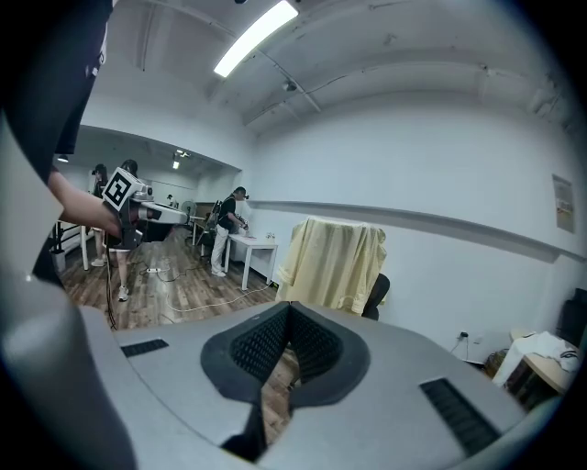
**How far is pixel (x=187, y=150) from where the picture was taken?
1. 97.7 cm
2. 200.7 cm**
2

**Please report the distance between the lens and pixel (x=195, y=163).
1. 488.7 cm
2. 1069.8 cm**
1

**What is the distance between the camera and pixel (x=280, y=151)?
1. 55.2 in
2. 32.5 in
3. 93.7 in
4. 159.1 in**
3

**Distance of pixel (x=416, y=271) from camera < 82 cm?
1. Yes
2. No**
2

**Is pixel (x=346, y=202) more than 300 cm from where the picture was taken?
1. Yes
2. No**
2

